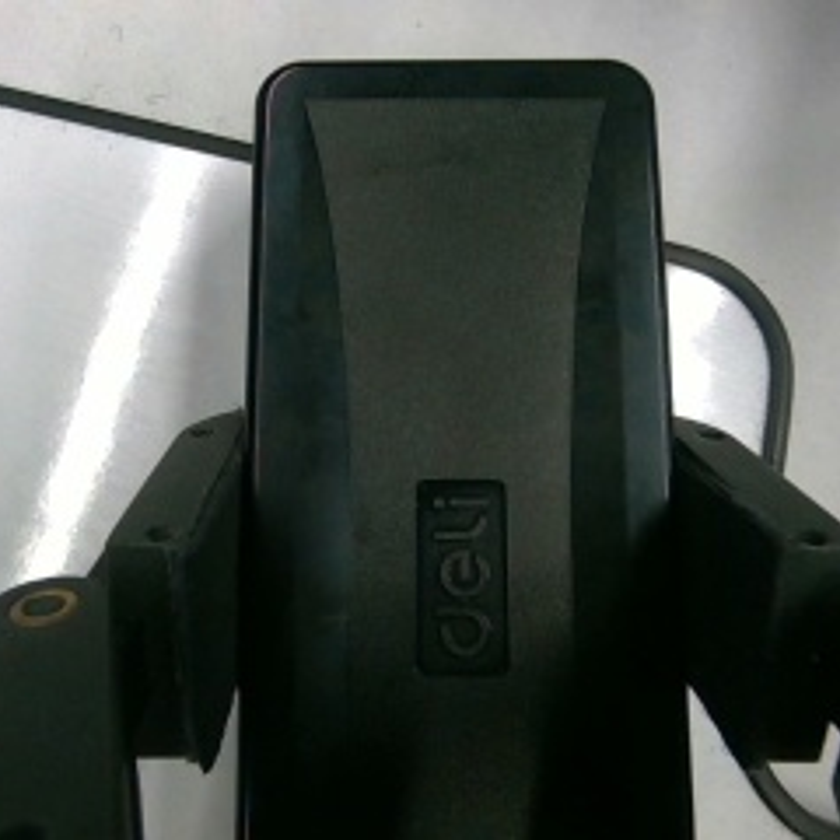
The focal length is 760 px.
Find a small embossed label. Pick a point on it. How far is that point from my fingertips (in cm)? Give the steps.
Where the fingertips would meet: pixel (446, 470), depth ≈ 11.4 cm
Small embossed label: pixel (460, 505), depth ≈ 7.7 cm
Ahead = object depth − fingertip depth = 7.7 − 11.4 = -3.7 cm
Right of the fingertips ≈ -0.2 cm
Down from the fingertips ≈ 0.1 cm
Distance = √(ahead² + right² + down²) = √((-3.7)² + (-0.2)² + 0.1²) = 3.7 cm
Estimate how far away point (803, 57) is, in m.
0.136
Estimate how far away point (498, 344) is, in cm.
8.0
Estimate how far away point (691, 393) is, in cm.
12.0
